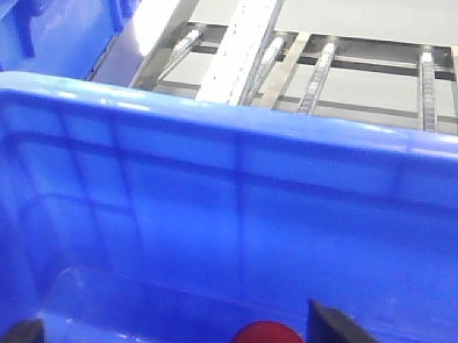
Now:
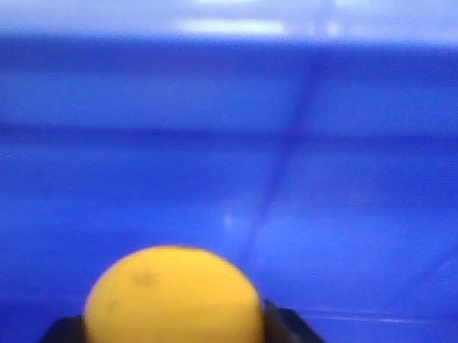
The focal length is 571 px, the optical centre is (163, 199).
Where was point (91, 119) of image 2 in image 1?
[449, 203]
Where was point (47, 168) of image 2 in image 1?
[405, 227]
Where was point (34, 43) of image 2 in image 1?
[439, 163]
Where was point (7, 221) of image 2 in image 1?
[358, 258]
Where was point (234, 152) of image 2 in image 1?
out of view
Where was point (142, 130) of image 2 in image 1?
out of view
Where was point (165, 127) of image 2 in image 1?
out of view
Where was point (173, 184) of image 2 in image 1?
out of view
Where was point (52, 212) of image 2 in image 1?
[391, 256]
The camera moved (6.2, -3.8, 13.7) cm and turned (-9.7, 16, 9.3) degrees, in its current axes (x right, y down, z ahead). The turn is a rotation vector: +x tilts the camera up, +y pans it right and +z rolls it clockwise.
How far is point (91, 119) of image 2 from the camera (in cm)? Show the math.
Match in image 1: (449, 203)
Lens distortion: small
Corrected for the turn = (449, 203) rotated by (9.7, -16, -9.3) degrees = (263, 79)
Disparity in x = 263 − 91 = 172 px
Pixels from centre = 263 − 163 = 100 px
Depth = (focal length × move right − pixels from centre × move ahead) / disparity = (571 × 6.2 − 100 × 13.7) / 172 = (3540.2 − 1370) / 172 = 2170.2 / 172 = 12.6 cm
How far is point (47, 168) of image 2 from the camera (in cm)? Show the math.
Match in image 1: (405, 227)
Lens distortion: small
Corrected for the turn = (405, 227) rotated by (9.7, -16, -9.3) degrees = (228, 107)
Disparity in x = 228 − 47 = 181 px
Pixels from centre = 228 − 163 = 65 px
Depth = (focal length × move right − pixels from centre × move ahead) / disparity = (571 × 6.2 − 65 × 13.7) / 181 = (3540.2 − 890.5) / 181 = 2649.7 / 181 = 14.6 cm
